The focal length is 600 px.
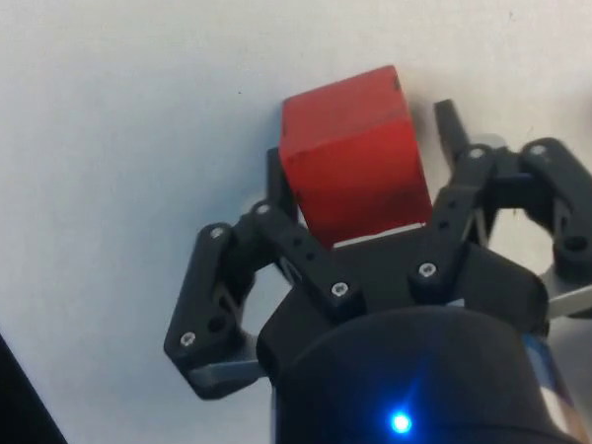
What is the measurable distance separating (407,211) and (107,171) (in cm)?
14.6

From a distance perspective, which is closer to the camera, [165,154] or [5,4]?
[5,4]

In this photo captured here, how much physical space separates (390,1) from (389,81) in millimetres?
31

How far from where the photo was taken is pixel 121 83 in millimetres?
260

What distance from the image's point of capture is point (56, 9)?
242 mm

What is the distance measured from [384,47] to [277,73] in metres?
0.045

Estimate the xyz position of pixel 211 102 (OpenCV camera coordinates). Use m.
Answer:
(-0.037, -0.052, 0.264)

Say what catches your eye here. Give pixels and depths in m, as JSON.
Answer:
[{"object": "cube", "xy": [354, 156], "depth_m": 0.212}]

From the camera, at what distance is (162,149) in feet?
0.912

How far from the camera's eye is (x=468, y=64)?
0.251m

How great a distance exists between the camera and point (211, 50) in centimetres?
25.0

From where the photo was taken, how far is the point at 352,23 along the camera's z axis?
0.242 metres

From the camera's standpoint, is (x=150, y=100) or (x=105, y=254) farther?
(x=105, y=254)

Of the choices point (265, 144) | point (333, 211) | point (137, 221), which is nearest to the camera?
point (333, 211)

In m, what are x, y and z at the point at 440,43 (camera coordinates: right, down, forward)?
(0.059, -0.072, 0.246)

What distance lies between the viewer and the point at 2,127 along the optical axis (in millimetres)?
274

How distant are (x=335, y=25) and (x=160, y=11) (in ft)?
0.230

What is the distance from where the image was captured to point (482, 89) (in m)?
0.257
